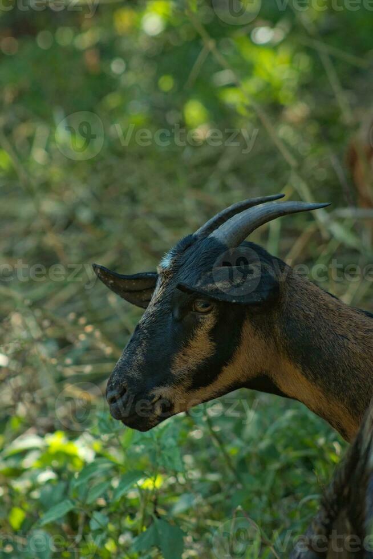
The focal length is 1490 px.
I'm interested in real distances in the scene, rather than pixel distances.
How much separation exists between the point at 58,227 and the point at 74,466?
7.74m

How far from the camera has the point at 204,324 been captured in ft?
17.4

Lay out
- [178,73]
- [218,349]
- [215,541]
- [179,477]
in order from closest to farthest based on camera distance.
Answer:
[218,349]
[215,541]
[179,477]
[178,73]

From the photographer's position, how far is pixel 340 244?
12555 mm

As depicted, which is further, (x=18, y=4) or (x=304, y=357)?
(x=18, y=4)

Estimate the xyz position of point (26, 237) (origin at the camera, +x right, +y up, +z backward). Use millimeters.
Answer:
(-1622, 425, -15094)

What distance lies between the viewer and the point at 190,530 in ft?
22.4

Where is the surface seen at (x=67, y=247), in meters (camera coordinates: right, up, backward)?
(-1.13, 0.30, -14.09)

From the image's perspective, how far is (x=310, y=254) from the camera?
1234 centimetres

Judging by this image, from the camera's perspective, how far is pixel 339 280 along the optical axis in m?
11.2

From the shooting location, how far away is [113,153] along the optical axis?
17.0 metres

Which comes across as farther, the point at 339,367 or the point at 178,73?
the point at 178,73

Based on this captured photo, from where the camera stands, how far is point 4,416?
414 inches

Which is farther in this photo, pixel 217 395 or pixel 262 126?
pixel 262 126

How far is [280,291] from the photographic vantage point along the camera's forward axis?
5.33m

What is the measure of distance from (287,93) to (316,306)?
11.6 metres

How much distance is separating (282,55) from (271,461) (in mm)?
9460

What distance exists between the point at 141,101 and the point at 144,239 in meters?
3.14

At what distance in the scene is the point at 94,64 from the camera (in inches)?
725

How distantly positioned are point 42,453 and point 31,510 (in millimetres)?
341

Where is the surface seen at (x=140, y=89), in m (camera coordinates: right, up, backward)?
(-0.52, 2.12, -16.61)

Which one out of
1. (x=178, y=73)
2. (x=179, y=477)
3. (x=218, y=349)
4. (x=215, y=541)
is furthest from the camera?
(x=178, y=73)

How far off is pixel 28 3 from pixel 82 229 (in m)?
5.96
